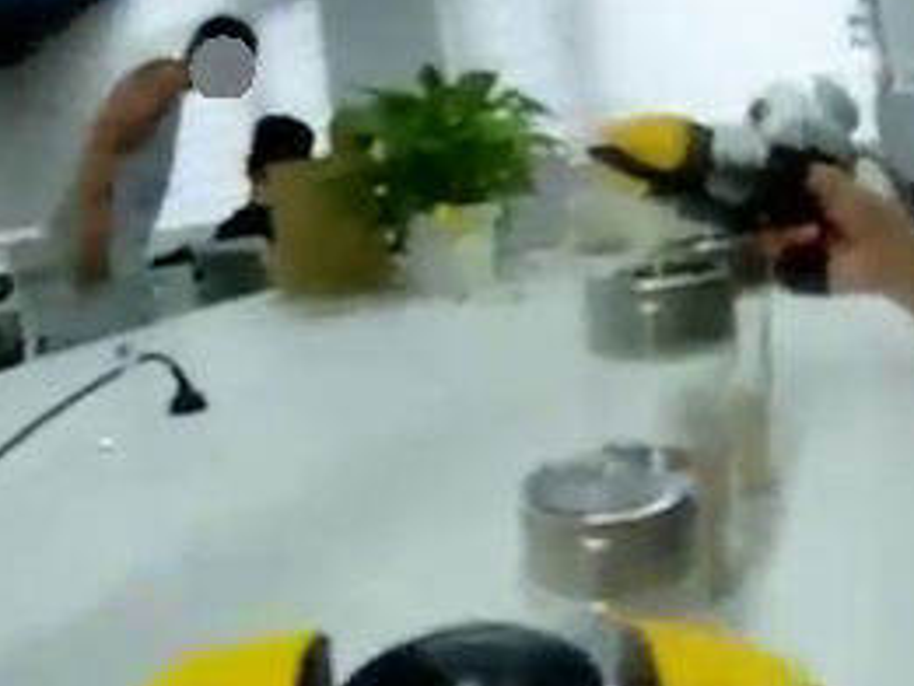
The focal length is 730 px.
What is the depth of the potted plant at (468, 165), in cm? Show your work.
True span ≈ 31.2 cm
Edge pixels: (380, 217), (543, 122)
Span in the image = √((543 - 380)² + (217 - 122)²) = 189 px
Depth = focal length · true span / span in the image = 730 · 31.2 / 189 = 120.5 cm
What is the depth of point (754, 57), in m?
2.396
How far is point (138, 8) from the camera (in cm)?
391.4
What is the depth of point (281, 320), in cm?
108.3
